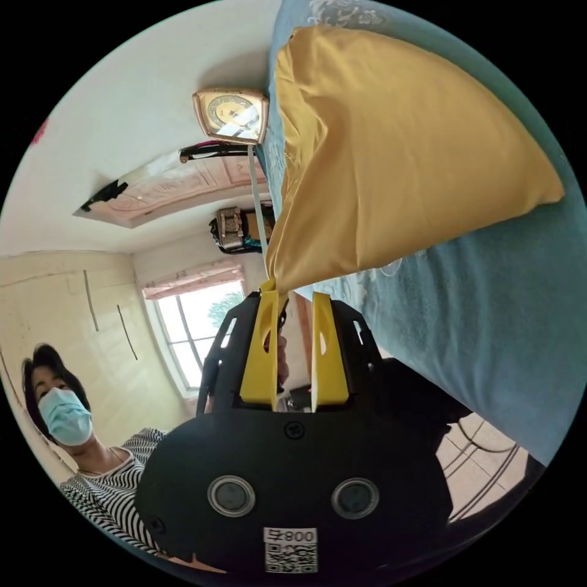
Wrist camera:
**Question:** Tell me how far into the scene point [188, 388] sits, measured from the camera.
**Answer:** 3.45 meters

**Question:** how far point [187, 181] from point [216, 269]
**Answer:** 1.79 meters

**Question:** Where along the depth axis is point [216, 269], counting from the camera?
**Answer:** 2.92 meters

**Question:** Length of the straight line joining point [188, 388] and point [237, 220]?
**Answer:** 4.01 meters

